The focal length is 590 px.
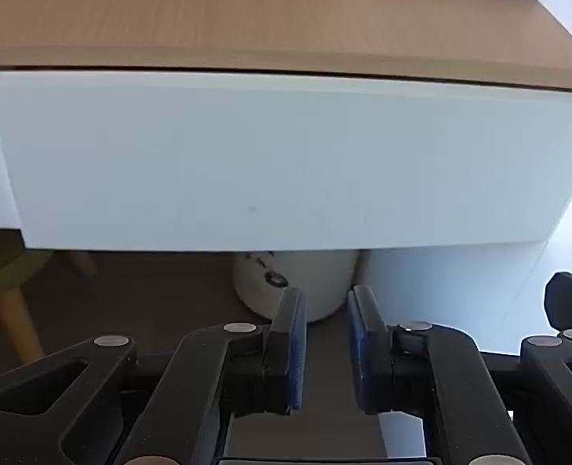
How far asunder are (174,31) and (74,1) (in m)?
0.10

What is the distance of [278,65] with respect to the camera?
1.407 feet

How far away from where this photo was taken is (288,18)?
0.45 meters

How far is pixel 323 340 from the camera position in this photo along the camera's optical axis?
117.4 cm

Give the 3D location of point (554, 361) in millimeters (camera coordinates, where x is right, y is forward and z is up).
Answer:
(42, 89, -21)

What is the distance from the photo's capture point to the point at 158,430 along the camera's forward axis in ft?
0.25

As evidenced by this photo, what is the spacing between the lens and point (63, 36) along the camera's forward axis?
42.6 cm

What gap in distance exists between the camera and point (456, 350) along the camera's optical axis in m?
0.10

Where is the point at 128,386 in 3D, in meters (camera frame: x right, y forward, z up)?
(-0.025, 0.094, -0.025)

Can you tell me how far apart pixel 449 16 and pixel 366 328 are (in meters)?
0.42

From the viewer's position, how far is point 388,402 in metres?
0.10

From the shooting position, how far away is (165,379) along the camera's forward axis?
0.289ft

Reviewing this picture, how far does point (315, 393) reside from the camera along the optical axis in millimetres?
1111

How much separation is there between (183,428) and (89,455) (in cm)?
1.5

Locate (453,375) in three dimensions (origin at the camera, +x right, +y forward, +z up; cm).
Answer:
(2.5, 8.8, -2.2)
